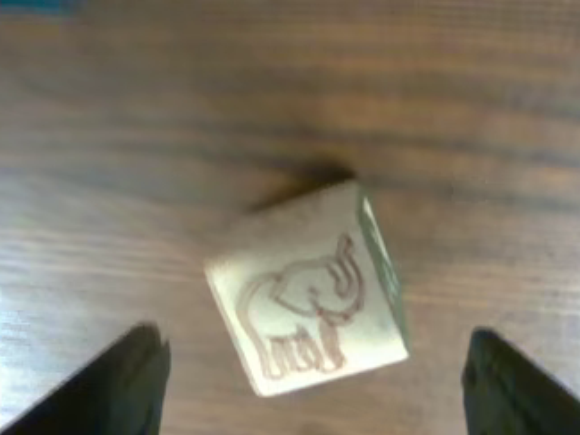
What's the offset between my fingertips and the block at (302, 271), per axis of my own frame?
left 0.1 cm, then up 0.6 cm, then forward 1.4 cm
